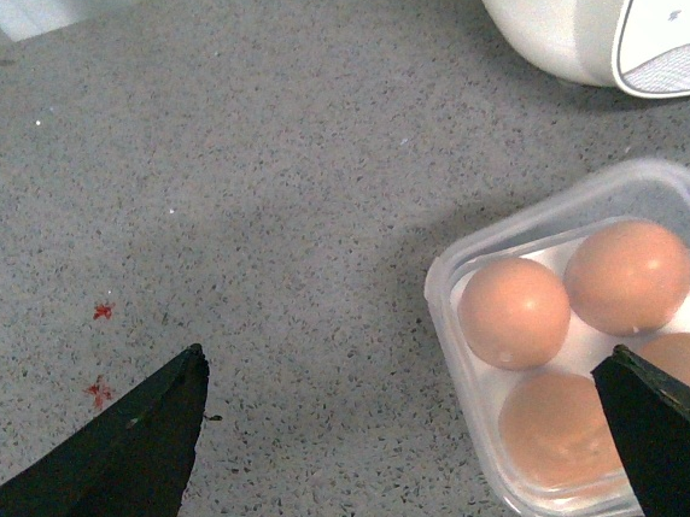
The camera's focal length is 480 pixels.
<question>What's the depth to the spot at pixel (624, 146)? In millimetres, please. Return JSON.</question>
<answer>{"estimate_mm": 260}</answer>
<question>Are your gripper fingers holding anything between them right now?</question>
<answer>No, there is nothing gripped between your fingers.</answer>
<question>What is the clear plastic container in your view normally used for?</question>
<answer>Holding or storing things</answer>
<question>checking depth order, the box @ (455, 327) or the spot at pixel (588, 146) nearer the camera? Return JSON.</question>
<answer>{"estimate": "box @ (455, 327)"}</answer>
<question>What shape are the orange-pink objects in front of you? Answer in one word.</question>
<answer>Round</answer>
<question>Along the viewing direction, how far away is the spot at pixel (79, 305)? In millimetres, please. Return JSON.</question>
<answer>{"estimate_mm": 276}</answer>
